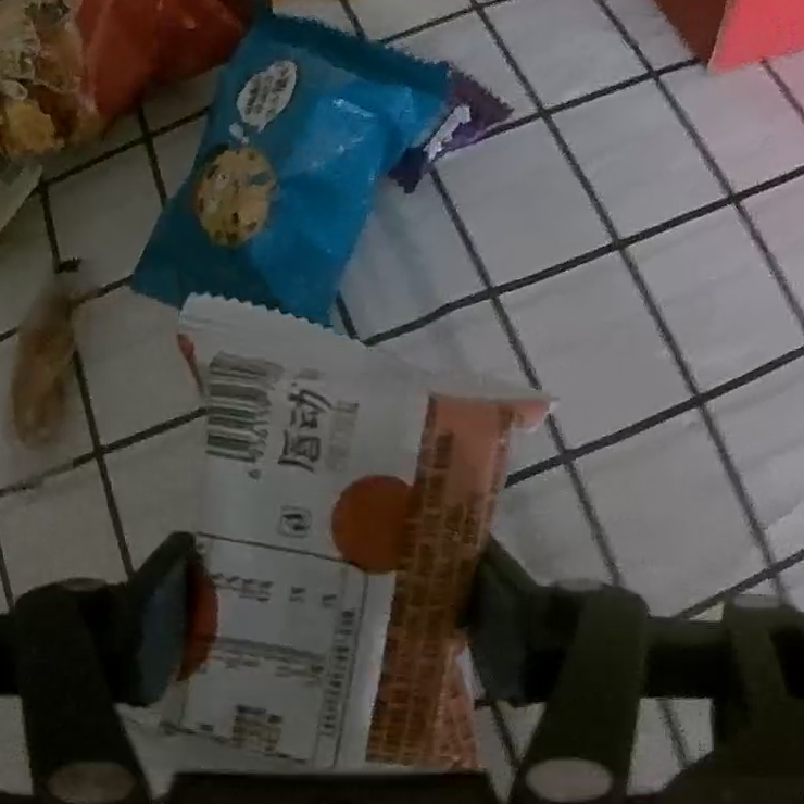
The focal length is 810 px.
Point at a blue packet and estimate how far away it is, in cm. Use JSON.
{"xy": [317, 109], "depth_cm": 18.8}
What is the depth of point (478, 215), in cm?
21.6
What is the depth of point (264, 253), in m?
0.19
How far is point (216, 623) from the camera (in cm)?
12.6
